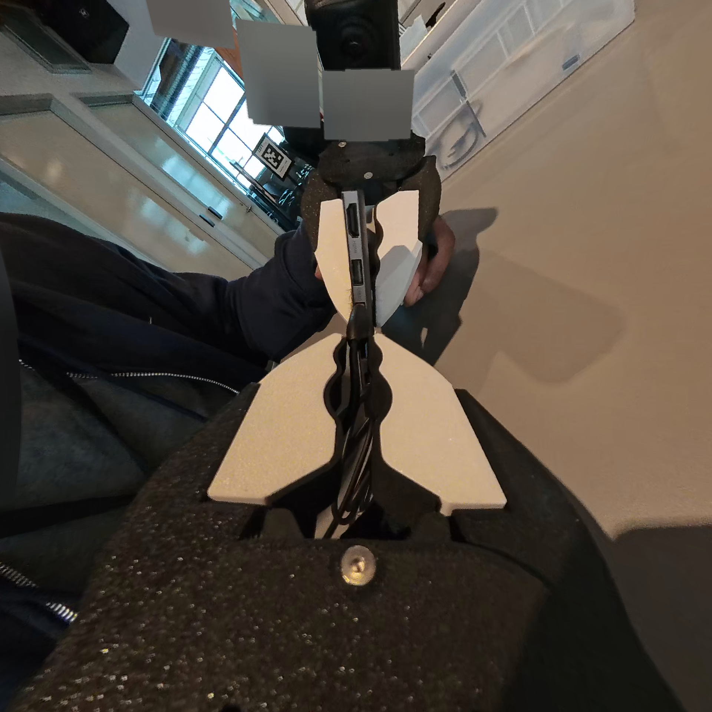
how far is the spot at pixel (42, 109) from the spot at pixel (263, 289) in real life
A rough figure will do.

344 cm

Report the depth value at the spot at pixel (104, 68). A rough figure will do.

301 cm

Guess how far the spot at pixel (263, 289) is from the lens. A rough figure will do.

37 cm

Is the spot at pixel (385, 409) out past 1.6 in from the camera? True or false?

true

